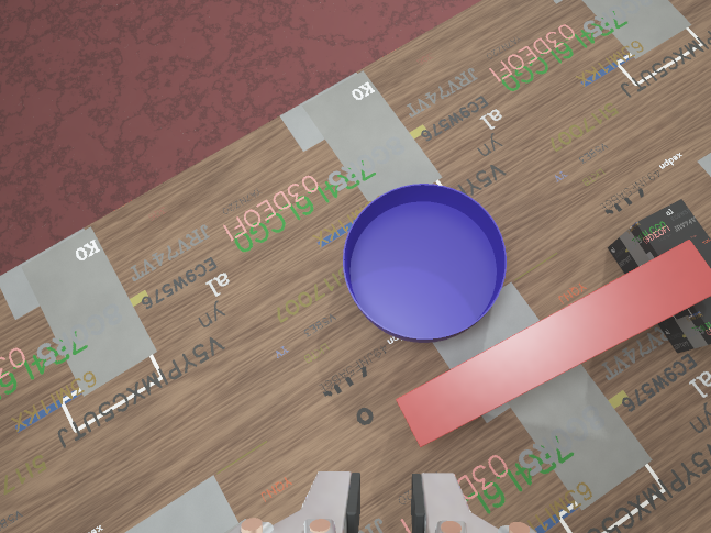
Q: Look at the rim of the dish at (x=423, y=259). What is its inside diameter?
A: 5.3 inches.
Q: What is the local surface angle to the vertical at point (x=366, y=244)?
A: 90°.
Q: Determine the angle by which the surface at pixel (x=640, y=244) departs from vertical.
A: 0°.
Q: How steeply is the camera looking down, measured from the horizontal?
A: 72°.
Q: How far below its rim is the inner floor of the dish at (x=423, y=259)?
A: 1.2 inches.
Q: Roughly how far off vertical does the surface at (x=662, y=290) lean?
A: 75°.
